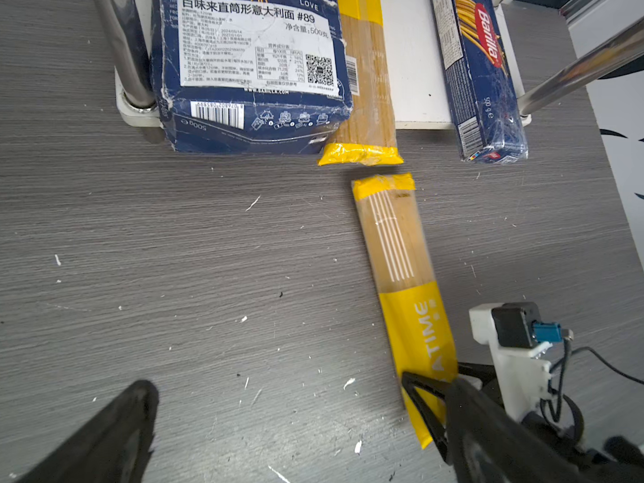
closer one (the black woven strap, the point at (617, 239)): no black woven strap in view
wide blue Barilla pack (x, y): (252, 63)
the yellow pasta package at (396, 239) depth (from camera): 13.6 in
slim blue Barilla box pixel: (474, 63)
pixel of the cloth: cloth not found
